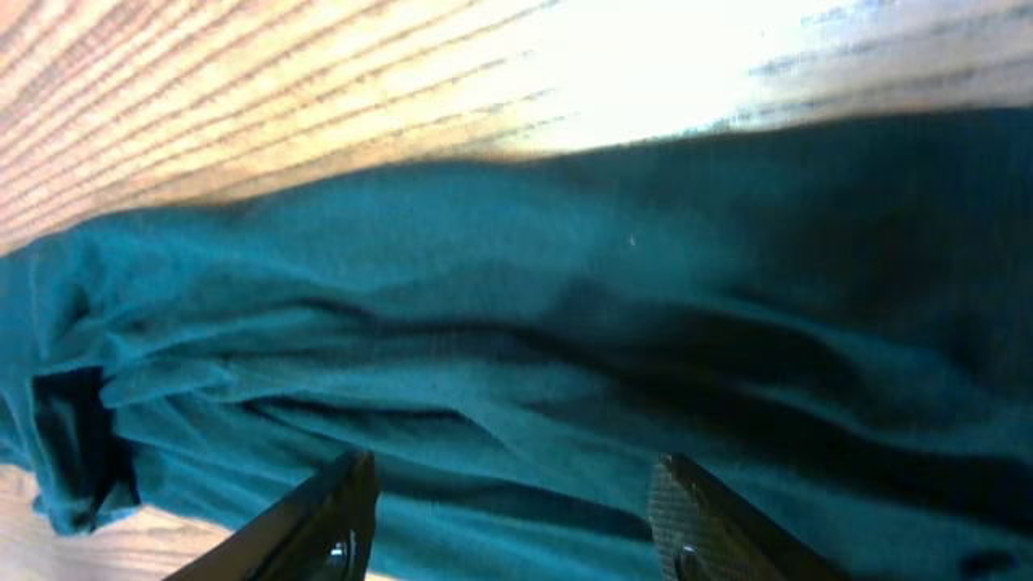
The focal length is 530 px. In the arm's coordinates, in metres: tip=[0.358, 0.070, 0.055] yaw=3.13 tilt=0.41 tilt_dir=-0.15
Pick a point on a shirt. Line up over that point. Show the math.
Shirt: at (565, 323)
Going straight down, the gripper lands at: (600, 339)
Error right in the picture ≈ -0.010 m
Error up in the picture ≈ 0.003 m
Picture right, in the arm's axes = (cos(yaw), sin(yaw)) = (cos(3.13), sin(3.13)) = (-1.000, 0.012)
Picture up, in the arm's axes = (-sin(yaw), cos(yaw)) = (-0.012, -1.000)
Move = error right * picture right + error up * picture up = -0.010 * (-1.000, 0.012) + 0.003 * (-0.012, -1.000) = (0.010, -0.003) m
New position = tip + move = (0.358, 0.070) + (0.010, -0.003) = (0.368, 0.067) m
Length of the move = sqrt(0.010^2 + (-0.003)^2) = 0.010 m
Lined up before the move (within 0.02 m)? 0.010 < 0.02, so yes
